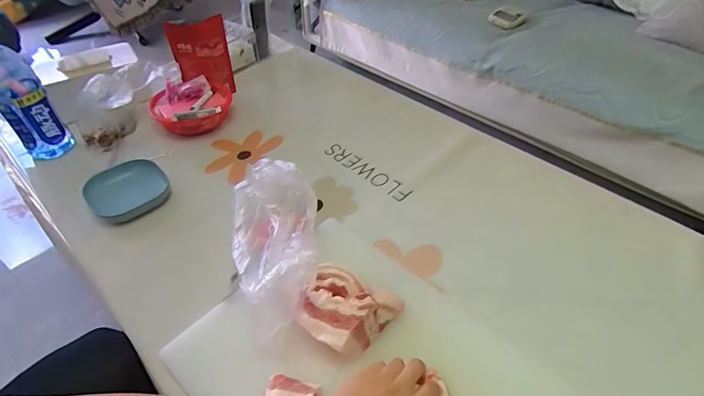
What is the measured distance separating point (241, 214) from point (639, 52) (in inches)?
50.07

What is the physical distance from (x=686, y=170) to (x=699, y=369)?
0.734 meters

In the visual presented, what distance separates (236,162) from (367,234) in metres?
0.345

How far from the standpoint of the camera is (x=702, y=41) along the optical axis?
1199 millimetres

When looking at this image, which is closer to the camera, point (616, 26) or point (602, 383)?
point (602, 383)

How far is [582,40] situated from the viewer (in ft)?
4.252

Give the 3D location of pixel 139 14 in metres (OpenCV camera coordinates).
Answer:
(-1.076, -0.929, 2.055)

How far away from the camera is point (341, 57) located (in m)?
1.810

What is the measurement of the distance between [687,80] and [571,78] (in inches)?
11.24

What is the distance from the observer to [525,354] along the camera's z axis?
55.2cm

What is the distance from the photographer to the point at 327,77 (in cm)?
102.5

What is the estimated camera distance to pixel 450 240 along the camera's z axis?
0.685m

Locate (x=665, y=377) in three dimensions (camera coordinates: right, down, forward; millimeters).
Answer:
(402, 230, 519)

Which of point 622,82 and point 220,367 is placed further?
point 622,82

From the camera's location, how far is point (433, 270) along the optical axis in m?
0.639

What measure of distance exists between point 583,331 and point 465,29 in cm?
111.8

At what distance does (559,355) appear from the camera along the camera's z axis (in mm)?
545

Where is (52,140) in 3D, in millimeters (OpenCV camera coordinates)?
(-604, -116, 817)

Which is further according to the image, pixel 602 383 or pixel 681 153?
pixel 681 153

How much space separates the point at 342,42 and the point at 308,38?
32.0 cm

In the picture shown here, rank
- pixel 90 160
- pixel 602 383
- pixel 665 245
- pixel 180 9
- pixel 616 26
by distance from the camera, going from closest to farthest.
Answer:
1. pixel 602 383
2. pixel 665 245
3. pixel 90 160
4. pixel 616 26
5. pixel 180 9

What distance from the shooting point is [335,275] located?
546 mm

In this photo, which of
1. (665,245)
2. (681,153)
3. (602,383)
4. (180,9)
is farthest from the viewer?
(180,9)
